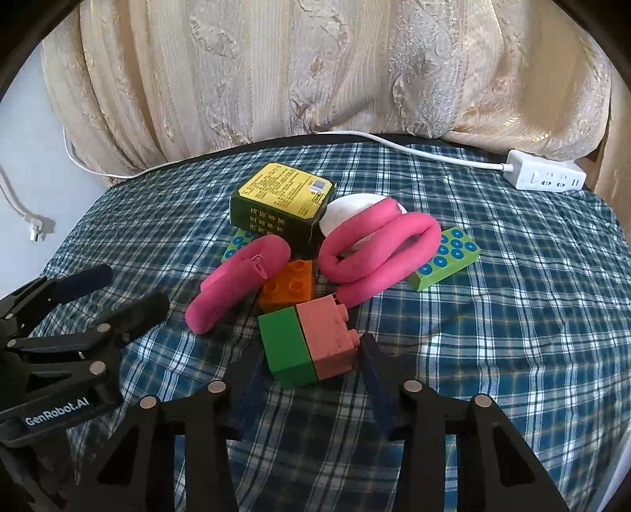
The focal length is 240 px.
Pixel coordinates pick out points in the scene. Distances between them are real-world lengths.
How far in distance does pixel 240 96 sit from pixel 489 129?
38.7cm

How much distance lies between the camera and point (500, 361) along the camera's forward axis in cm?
10.8

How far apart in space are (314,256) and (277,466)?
0.466 ft

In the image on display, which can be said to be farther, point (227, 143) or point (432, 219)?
point (227, 143)

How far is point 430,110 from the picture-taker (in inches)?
9.09

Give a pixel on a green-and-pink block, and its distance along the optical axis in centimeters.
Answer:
(309,341), 10.6 centimeters

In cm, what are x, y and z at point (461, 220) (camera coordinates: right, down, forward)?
(12.8, -5.1, 18.6)

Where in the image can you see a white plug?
[38,230]

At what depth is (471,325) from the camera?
126 mm

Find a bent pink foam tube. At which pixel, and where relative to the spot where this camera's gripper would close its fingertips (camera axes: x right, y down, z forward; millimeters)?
(378, 252), offset (33, -51, 4)

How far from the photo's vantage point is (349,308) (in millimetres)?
144

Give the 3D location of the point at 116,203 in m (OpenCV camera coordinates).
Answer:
(-0.428, -0.159, 0.368)

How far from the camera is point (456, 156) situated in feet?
0.87

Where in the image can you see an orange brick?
(289, 285)

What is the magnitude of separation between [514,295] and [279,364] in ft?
0.53

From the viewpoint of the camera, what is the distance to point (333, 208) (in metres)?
0.18

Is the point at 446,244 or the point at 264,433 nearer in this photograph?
the point at 264,433

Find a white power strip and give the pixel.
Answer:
(546,176)

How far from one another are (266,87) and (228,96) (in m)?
0.07

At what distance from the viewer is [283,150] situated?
336 mm

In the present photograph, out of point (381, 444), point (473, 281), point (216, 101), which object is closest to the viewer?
point (381, 444)

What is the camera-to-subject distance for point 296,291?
5.49 inches

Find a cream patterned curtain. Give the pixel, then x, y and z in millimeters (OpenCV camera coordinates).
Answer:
(315,71), at (-2, -293, 253)
